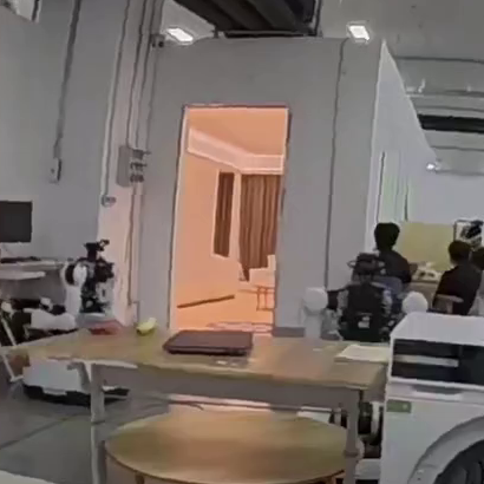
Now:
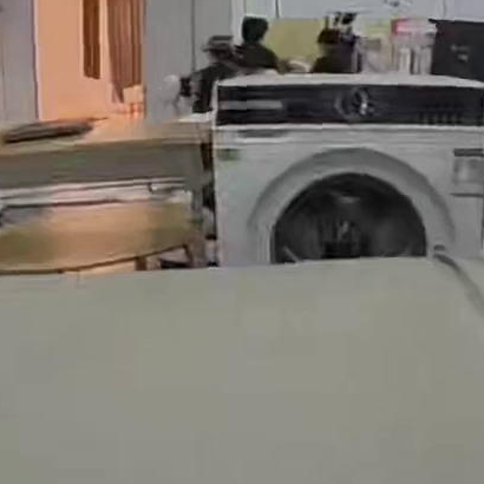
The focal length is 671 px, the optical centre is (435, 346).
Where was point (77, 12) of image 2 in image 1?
[212, 188]
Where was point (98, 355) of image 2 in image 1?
out of view
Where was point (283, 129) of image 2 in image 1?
[455, 387]
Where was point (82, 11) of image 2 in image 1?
[217, 188]
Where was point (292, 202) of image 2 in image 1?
[454, 457]
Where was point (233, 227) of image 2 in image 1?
[394, 478]
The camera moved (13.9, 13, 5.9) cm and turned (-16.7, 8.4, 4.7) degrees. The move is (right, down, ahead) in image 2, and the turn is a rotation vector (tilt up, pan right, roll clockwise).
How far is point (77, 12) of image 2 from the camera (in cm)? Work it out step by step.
Match in image 1: (212, 188)
Lens distortion: too large to triangulate
Estimated depth ≈ 565.0 cm
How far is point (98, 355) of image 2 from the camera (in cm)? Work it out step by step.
Match in image 1: out of view, so can't triangulate
Estimated depth ≈ 70.7 cm
